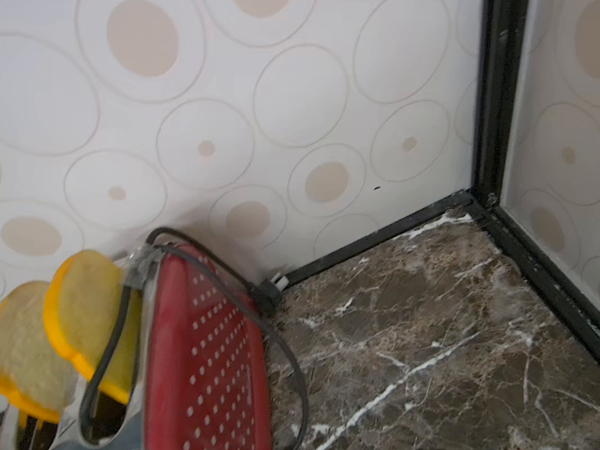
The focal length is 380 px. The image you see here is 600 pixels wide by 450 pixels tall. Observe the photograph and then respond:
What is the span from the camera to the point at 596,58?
34.4cm

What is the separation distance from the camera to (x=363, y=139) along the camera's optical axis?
1.546ft

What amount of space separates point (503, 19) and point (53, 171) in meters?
0.47

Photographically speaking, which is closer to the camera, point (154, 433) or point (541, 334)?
point (154, 433)

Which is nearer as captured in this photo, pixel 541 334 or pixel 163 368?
pixel 163 368

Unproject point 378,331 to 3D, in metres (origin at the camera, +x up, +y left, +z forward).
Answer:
(-0.121, -0.094, 0.449)

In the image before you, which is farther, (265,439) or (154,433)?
(265,439)

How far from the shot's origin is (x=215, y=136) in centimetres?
41.6

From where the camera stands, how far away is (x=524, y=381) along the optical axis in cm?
37.1

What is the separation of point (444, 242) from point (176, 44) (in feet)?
1.23

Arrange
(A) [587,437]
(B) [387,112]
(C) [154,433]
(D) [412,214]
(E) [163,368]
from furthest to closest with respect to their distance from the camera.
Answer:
(D) [412,214] → (B) [387,112] → (A) [587,437] → (E) [163,368] → (C) [154,433]

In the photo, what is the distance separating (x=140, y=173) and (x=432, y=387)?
0.38m

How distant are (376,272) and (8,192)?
428 millimetres

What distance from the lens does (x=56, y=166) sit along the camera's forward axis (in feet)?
1.26

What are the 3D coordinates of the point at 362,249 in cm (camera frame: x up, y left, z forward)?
(-3.5, -8.9, 54.6)

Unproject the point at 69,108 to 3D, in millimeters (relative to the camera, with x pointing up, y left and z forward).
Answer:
(100, 216, 357)

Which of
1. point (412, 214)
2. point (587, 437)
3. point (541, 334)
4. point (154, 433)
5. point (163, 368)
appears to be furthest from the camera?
point (412, 214)

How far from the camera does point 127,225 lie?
1.470 feet

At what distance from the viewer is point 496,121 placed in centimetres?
47.0

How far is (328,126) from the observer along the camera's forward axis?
0.45 m

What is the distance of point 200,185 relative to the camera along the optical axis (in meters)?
0.45

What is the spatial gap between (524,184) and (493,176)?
0.04m

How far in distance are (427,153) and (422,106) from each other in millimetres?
66
